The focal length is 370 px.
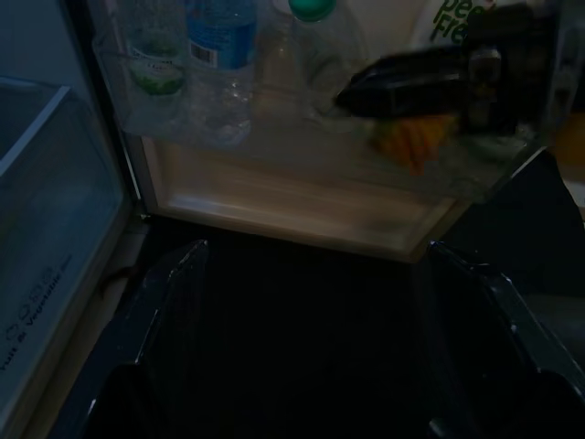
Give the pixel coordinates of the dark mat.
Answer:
(303, 338)

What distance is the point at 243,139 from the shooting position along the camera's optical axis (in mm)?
390

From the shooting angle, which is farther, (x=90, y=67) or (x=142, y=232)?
(x=142, y=232)

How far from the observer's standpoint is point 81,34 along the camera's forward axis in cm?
40.4

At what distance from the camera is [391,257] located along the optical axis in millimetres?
677

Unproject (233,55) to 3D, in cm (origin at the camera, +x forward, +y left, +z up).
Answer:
(31.0, 5.2, 13.4)

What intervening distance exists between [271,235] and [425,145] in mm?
338

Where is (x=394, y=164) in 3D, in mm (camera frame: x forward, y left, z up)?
(409, -109, 57)

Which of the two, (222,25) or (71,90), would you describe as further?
(71,90)

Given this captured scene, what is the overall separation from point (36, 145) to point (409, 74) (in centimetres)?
39.7

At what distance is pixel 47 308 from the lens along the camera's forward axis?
47.3cm

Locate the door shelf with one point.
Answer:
(283, 148)

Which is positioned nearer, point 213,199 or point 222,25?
point 222,25

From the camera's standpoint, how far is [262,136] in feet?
1.284

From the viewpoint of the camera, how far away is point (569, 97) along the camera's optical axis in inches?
7.53

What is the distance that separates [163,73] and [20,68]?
0.233 meters

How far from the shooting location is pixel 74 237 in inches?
20.18

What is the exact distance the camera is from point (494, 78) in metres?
0.213

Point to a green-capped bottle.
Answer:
(315, 37)

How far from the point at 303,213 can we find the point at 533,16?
45.1 centimetres
